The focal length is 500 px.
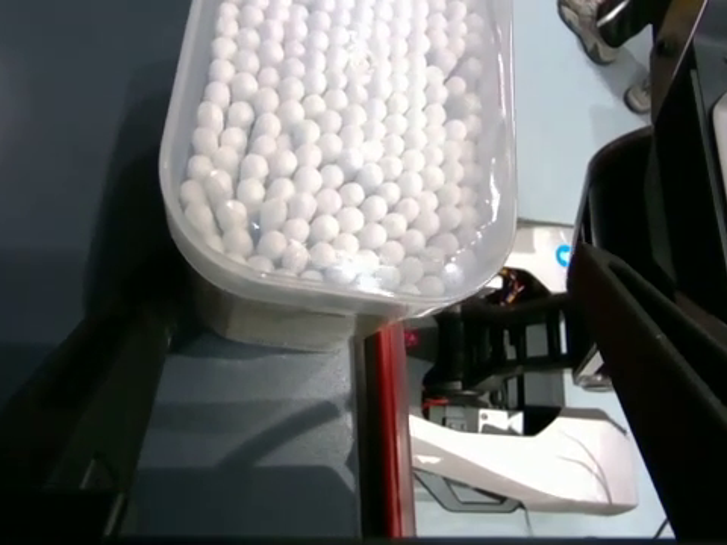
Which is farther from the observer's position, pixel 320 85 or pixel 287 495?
pixel 287 495

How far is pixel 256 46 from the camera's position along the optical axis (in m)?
0.110

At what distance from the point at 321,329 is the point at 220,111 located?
2.33 inches

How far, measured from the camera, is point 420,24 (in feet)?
0.397

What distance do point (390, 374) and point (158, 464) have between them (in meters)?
0.077

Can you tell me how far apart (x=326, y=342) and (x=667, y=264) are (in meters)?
0.306

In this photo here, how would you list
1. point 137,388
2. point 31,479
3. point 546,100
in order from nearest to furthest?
1. point 31,479
2. point 137,388
3. point 546,100

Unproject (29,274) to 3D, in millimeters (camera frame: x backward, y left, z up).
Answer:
(-144, 100, -1)

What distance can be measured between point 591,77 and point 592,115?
0.131 m

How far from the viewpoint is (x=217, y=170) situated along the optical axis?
10.0cm

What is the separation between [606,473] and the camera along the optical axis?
0.923 metres

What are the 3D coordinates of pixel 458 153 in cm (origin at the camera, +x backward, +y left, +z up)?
(-11.4, -2.1, 2.7)

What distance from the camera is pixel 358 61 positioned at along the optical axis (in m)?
0.115

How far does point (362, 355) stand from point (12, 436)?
0.117 metres

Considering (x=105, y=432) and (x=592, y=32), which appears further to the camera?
(x=592, y=32)

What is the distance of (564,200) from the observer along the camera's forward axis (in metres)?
1.396

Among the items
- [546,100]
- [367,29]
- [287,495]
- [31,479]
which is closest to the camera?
[31,479]

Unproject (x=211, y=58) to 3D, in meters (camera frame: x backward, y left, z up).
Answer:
(-0.107, 0.033, 0.046)

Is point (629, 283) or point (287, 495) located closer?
point (629, 283)

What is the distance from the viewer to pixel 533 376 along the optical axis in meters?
0.955

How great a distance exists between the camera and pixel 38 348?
5.52 inches

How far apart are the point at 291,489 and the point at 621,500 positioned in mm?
977

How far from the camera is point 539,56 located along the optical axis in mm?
1496
